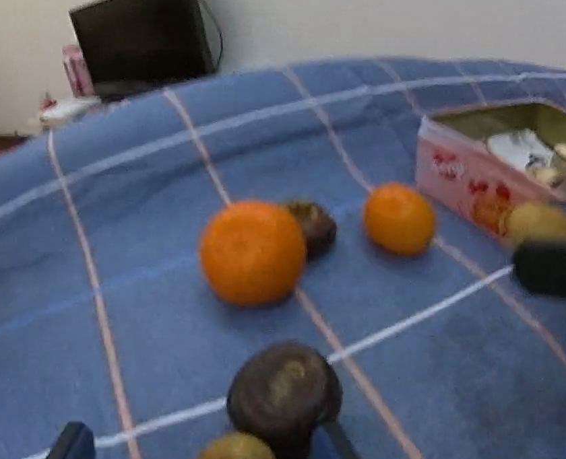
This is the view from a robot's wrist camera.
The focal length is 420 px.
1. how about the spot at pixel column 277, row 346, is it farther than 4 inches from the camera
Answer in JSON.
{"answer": true}
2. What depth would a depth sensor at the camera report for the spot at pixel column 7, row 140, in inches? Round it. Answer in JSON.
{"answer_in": 129}
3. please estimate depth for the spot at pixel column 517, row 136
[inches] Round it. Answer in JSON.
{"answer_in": 14}
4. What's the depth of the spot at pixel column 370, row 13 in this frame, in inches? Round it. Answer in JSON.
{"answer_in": 47}
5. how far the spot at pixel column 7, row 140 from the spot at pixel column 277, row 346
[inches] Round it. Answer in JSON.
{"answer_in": 164}
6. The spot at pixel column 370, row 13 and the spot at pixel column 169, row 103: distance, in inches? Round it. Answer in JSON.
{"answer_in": 46}
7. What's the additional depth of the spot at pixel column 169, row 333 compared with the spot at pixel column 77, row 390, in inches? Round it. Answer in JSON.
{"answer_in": 1}
